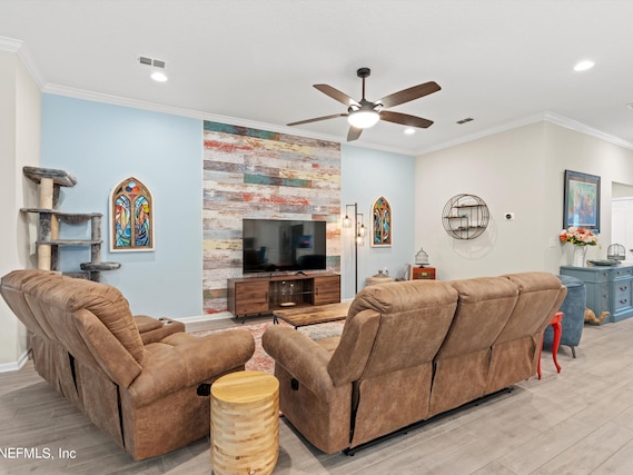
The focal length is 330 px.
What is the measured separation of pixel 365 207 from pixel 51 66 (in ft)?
15.5

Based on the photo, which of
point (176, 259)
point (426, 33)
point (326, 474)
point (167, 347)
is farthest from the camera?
point (176, 259)

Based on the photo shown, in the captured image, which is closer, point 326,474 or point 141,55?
point 326,474

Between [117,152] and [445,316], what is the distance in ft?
13.9

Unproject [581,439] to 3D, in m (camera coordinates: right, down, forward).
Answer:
(1.63, 1.25, 2.10)

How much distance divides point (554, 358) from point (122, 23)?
478 cm

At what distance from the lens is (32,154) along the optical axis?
3462 mm

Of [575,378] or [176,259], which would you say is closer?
[575,378]

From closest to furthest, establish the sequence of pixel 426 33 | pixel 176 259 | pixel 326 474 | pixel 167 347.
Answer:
pixel 326 474 → pixel 167 347 → pixel 426 33 → pixel 176 259

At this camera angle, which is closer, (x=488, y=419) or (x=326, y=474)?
(x=326, y=474)

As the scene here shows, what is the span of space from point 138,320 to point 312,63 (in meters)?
2.92

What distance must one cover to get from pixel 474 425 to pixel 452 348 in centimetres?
61

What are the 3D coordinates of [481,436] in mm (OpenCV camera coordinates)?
(1030, 1250, 2111)

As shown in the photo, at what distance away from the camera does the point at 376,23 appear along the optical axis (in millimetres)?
2727

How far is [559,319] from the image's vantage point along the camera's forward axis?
320 centimetres

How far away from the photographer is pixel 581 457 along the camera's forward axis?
1931 mm

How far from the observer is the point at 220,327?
14.4 feet

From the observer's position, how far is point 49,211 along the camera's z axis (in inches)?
128

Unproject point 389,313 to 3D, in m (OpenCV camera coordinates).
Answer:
(0.35, 0.37, 1.62)

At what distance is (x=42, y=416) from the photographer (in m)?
2.25

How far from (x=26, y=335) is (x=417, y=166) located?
21.3 feet

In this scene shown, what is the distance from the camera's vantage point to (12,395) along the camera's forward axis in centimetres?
252

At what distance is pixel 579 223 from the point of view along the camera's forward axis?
17.1ft
